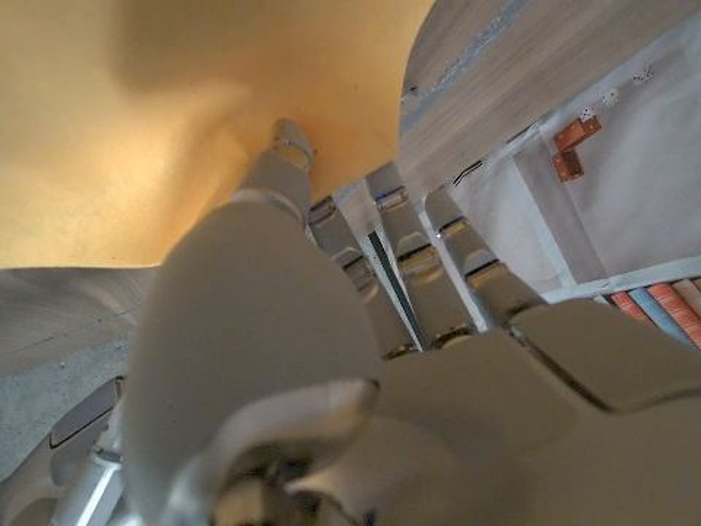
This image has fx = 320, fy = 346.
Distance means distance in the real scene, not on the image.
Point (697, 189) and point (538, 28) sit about 26.1 centimeters from each other.
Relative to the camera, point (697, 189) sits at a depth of 33.2 centimeters.
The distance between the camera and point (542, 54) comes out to 24.3 centimeters.
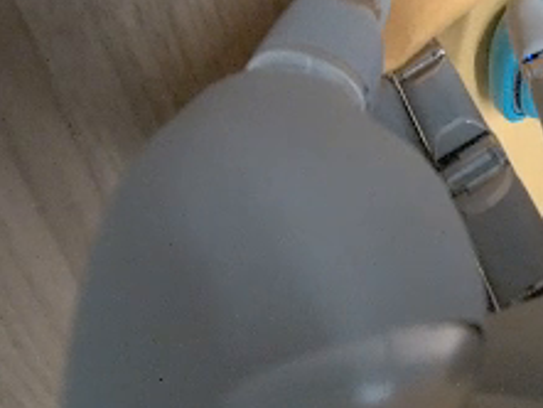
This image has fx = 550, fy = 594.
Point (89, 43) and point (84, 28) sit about 0.3 centimeters from each other.
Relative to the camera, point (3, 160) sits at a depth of 14.0 centimeters.
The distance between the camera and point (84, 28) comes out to 13.1 centimeters.
